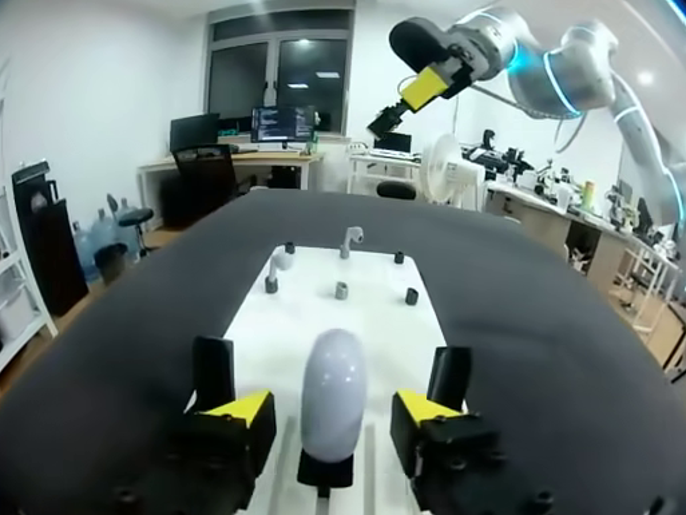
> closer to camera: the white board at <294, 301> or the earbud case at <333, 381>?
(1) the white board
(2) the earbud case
2
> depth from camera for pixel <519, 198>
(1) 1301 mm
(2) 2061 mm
1
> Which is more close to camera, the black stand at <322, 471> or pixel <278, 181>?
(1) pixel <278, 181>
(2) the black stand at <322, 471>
2
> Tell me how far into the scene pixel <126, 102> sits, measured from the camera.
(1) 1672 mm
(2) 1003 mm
1
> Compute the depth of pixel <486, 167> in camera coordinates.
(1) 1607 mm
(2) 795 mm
1
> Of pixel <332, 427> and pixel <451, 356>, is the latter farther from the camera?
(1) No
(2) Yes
2
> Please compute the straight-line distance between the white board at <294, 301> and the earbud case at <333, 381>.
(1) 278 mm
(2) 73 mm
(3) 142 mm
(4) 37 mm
3
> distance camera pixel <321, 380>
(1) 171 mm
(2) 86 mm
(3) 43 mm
2
